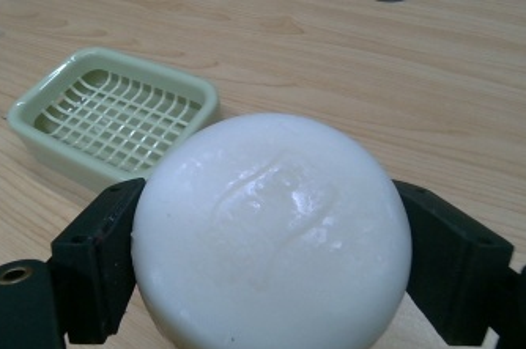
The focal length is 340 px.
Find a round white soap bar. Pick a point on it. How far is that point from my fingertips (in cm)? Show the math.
Where the fingertips would meet: pixel (261, 208), depth ~ 11.2 cm
Round white soap bar: pixel (273, 236), depth ~ 7.0 cm
Forward = object depth - fingertip depth = 7.0 - 11.2 = -4.2 cm
Right of the fingertips ~ -0.1 cm
Down from the fingertips ~ 0.3 cm
Total distance = sqrt(forward**2 + right**2 + down**2) = sqrt((-4.2)**2 + (-0.1)**2 + 0.3**2) = 4.2 cm
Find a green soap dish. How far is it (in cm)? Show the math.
Position in the image: (115, 107)
Edge pixels: (48, 165), (168, 68)
Apparent size = sqrt((168 - 48)**2 + (165 - 68)**2) = 154 px
Actual size ~ 9.7 cm
Depth = focal length * actual size / apparent size = 340 * 9.7 / 154 = 21.4 cm
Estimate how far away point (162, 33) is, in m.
0.298
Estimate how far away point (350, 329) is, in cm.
6.5
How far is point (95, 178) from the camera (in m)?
0.189
